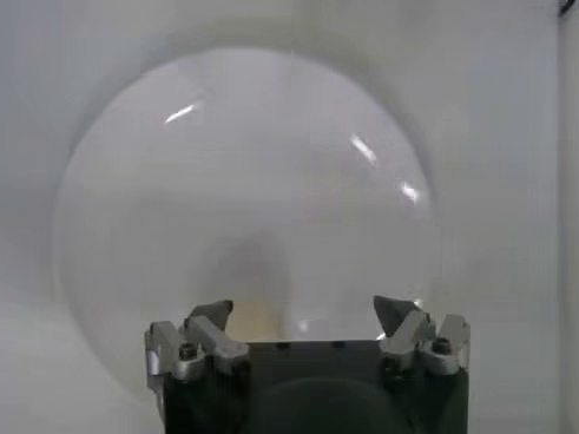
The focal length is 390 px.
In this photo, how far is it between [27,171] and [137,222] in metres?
0.100

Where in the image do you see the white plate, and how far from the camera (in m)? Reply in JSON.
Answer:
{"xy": [149, 177], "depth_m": 0.333}

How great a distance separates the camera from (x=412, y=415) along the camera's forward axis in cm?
12.1

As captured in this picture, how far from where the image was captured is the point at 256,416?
11.9 centimetres

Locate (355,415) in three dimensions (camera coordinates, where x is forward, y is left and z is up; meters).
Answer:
(0.116, -0.020, -0.060)

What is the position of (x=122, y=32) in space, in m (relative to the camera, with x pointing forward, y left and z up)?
(0.347, 0.148, 0.163)

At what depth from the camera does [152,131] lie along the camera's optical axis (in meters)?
0.330

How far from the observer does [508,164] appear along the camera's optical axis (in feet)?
1.282

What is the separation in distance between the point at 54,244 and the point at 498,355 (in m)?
0.413

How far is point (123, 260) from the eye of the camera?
0.326 metres

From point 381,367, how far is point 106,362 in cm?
26.1

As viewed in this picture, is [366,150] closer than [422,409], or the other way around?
[422,409]

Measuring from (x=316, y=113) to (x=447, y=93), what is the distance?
14.1 cm

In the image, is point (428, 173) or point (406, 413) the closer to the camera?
point (406, 413)

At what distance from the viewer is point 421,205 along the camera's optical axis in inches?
14.28

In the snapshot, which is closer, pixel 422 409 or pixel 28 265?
pixel 422 409

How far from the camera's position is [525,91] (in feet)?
1.314

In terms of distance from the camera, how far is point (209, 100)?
33.8 cm
